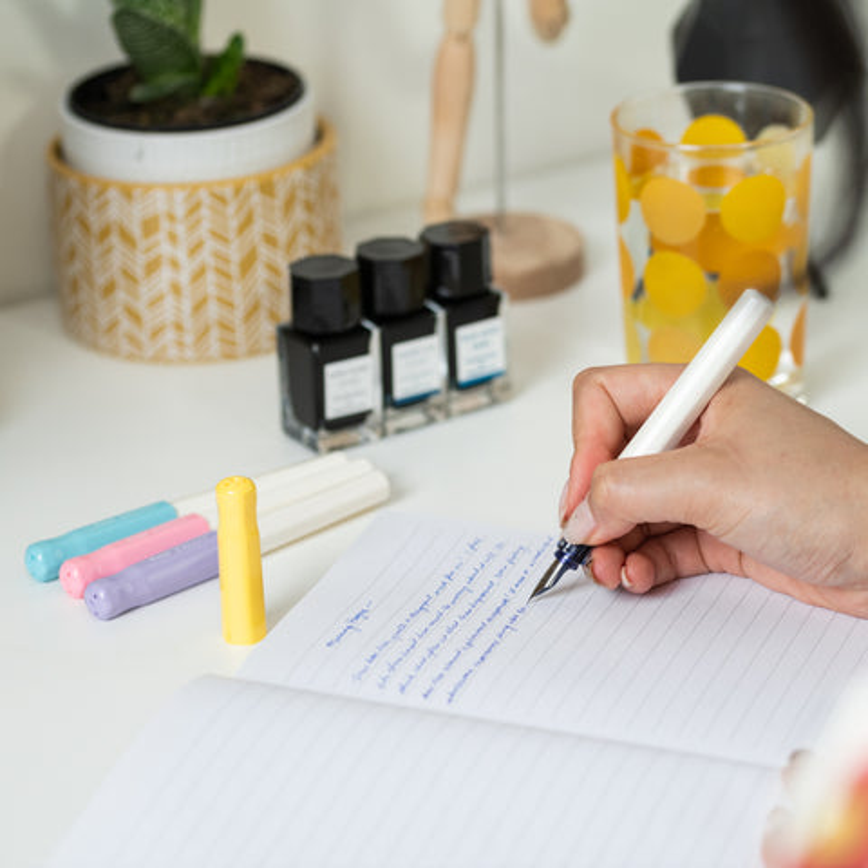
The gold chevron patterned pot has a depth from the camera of 0.90 metres.
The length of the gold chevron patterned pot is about 0.12 metres.
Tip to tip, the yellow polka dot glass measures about 0.11 metres.
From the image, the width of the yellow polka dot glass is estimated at 0.07 metres.
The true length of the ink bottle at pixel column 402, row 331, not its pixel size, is 0.07 metres.
